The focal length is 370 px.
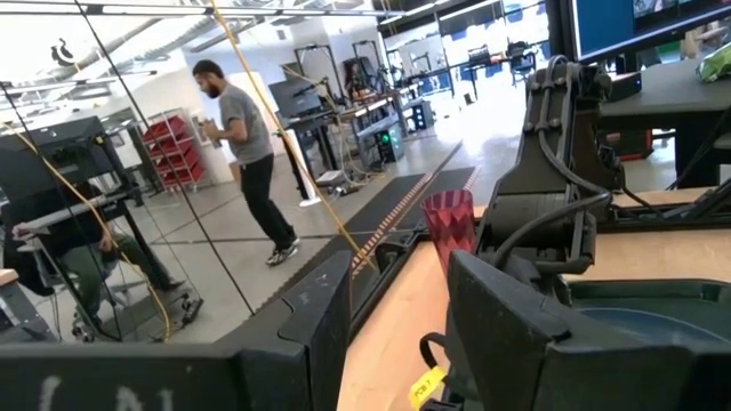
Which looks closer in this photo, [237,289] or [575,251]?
[575,251]

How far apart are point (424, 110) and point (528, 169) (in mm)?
5657

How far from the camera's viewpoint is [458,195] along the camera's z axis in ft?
2.177

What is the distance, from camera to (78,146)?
2.141 metres

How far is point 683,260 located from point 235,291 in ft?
8.908

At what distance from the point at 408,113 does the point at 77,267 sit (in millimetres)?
4630

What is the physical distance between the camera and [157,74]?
5663 mm

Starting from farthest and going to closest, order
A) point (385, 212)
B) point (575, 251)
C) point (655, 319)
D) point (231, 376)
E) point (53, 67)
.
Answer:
point (53, 67), point (385, 212), point (655, 319), point (575, 251), point (231, 376)

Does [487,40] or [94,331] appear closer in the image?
[94,331]

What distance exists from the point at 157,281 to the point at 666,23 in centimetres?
329.3

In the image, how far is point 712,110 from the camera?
774 mm

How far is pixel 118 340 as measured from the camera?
2.363 metres

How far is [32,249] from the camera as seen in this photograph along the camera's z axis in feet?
7.182

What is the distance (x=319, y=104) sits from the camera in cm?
464.3

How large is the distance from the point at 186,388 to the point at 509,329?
57 millimetres

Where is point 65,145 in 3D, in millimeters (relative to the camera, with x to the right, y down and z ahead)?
(-1739, -365, 2096)

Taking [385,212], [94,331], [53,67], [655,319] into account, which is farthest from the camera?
[53,67]

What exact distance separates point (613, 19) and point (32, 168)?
2.822m

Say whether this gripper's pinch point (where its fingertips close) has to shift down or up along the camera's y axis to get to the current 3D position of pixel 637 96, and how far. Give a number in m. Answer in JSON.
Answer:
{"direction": "up", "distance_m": 0.322}

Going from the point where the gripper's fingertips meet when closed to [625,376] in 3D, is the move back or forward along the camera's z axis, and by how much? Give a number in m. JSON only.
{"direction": "back", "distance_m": 0.066}

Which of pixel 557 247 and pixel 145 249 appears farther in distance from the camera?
pixel 145 249

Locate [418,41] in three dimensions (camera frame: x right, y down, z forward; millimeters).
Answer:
(731, -2451, 5388)

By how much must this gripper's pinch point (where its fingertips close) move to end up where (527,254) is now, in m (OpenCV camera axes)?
(0.113, 0.016, 0.177)

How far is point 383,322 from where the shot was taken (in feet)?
2.094

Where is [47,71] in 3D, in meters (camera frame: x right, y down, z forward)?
(-4.010, -1.720, 4.562)

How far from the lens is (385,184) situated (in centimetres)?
425.6

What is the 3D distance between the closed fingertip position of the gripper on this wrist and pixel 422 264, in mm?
688
